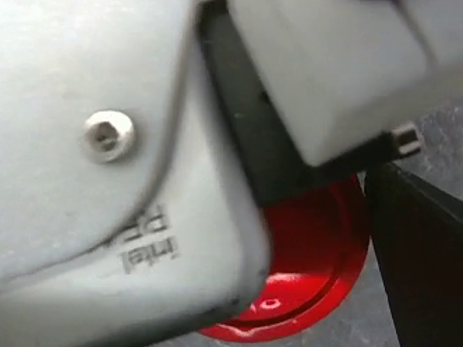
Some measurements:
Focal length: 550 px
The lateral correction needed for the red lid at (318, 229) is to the right.
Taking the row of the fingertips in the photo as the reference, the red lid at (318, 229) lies below it.
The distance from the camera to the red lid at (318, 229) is 14.1 centimeters.
